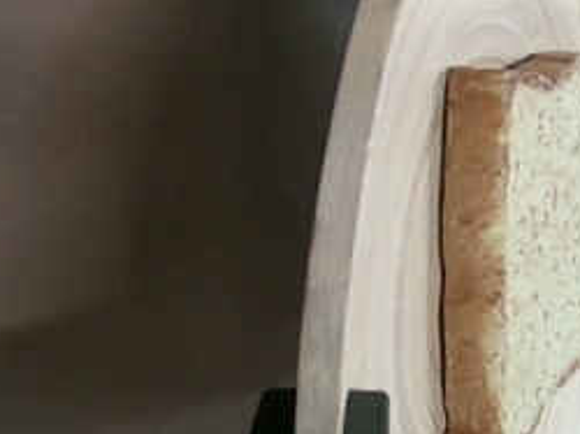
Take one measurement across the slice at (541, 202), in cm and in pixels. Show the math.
True size ≈ 11.0 cm
Endpoints: (534, 427), (546, 53)
Apparent size = sqrt((546 - 534)^2 + (427 - 53)^2) = 374 px
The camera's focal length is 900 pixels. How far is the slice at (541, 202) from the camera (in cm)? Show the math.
Distance = focal length * true size / apparent size = 900 * 11.0 / 374 = 26.5 cm
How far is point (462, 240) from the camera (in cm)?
24.0
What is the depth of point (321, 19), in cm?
31.1
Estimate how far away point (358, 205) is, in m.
0.148
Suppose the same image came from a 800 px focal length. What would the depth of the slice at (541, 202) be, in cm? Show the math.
Distance = focal length * true size / apparent size = 800 * 11.0 / 374 = 23.5 cm
